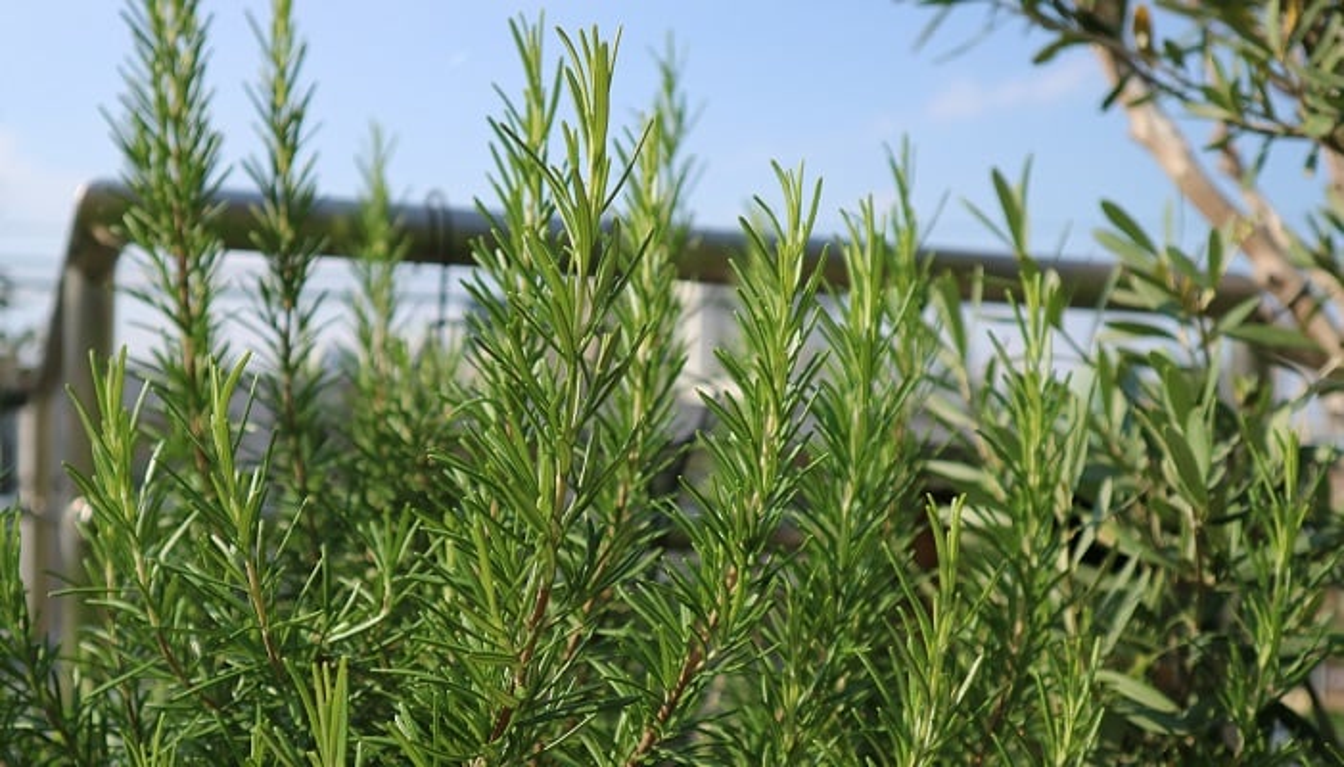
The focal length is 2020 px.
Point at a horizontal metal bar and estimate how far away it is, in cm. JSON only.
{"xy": [466, 229], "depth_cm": 136.9}
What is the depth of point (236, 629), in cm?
80.1
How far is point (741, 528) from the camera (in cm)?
79.0
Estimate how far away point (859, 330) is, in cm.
83.0
